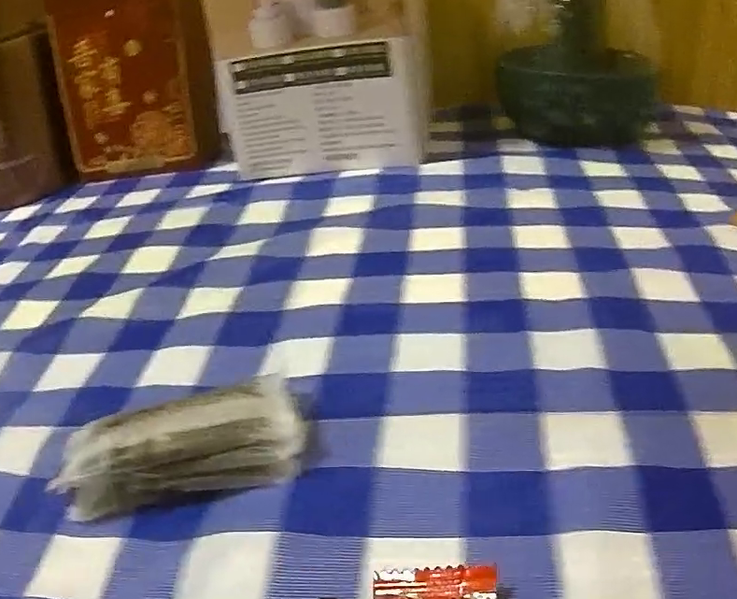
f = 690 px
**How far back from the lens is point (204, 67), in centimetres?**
52.8 centimetres.

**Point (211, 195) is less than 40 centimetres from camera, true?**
Nope.

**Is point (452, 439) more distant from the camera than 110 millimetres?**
Yep.

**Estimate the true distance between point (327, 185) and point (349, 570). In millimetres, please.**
318 millimetres.

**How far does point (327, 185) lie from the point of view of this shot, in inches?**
18.3 inches.

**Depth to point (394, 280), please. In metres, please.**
0.340 metres.

